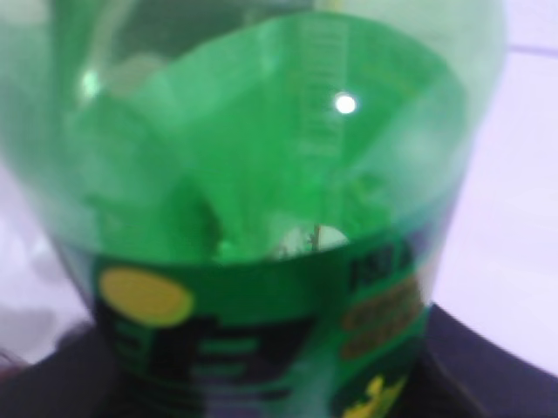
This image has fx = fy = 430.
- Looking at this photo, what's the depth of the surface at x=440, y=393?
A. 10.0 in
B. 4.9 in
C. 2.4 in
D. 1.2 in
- C
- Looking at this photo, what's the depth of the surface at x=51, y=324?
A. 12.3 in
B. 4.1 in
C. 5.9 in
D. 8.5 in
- D
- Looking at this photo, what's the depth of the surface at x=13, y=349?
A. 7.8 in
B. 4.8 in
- A
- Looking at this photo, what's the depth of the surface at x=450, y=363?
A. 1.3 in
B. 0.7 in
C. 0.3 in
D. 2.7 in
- D
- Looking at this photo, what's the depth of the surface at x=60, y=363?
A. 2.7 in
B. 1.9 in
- A
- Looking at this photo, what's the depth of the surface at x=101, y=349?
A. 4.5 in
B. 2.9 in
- B
